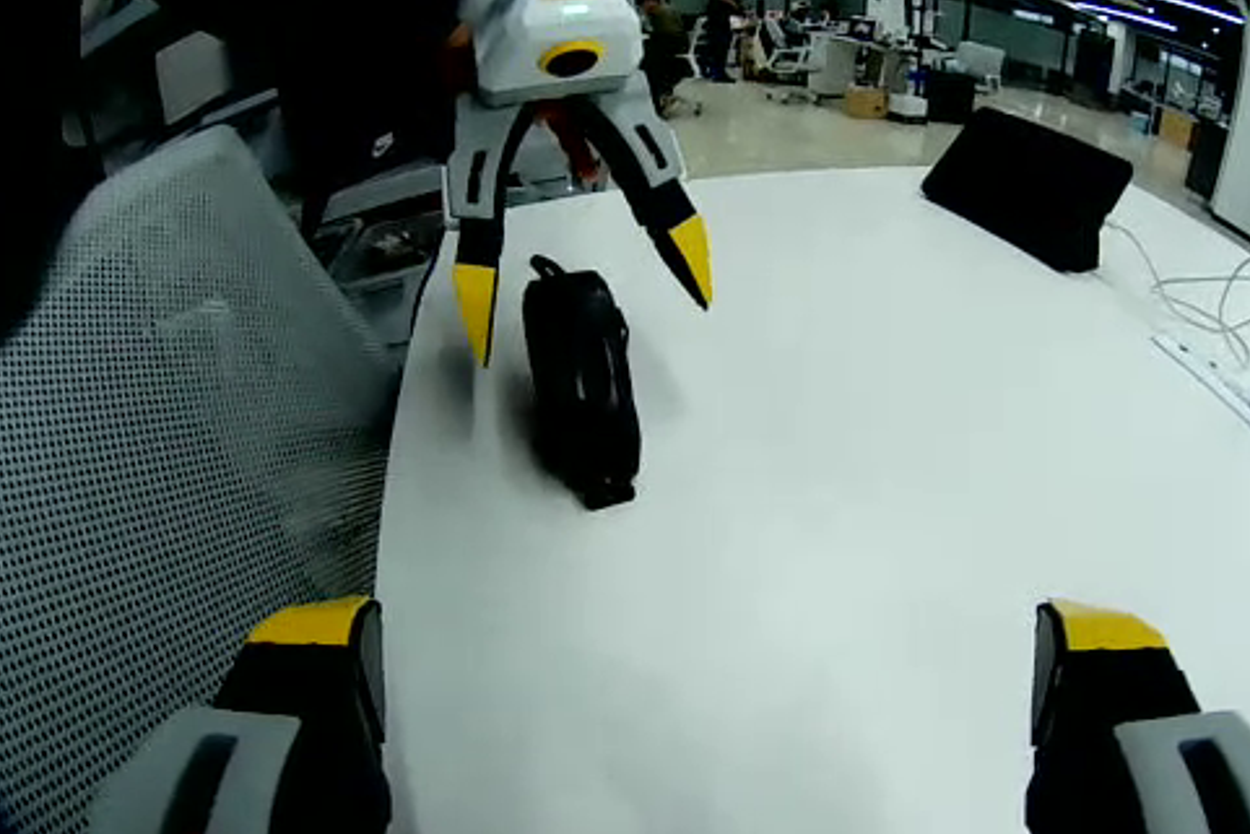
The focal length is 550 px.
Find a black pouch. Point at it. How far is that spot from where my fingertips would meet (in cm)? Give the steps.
Where the fingertips would meet: pixel (707, 606), depth ≈ 12.5 cm
Black pouch: pixel (580, 378), depth ≈ 23.6 cm
Forward = object depth − fingertip depth = 23.6 − 12.5 = 11.1 cm
Right of the fingertips ≈ -5.2 cm
Down from the fingertips ≈ -5.1 cm
Straight-line distance = √(forward² + right² + down²) = √(11.1² + (-5.2)² + (-5.1)²) = 13.3 cm
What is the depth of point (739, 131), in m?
3.745
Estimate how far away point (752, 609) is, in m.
0.207
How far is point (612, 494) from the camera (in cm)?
25.0
